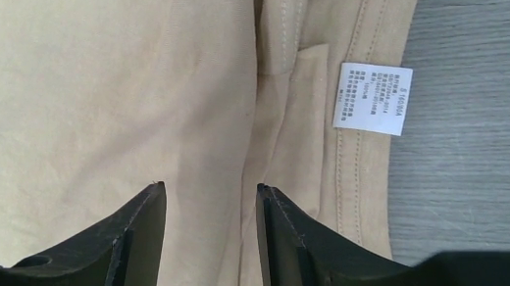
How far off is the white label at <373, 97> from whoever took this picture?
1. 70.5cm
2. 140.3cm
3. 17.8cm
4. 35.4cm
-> 3.
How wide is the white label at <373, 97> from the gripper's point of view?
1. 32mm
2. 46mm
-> 1.
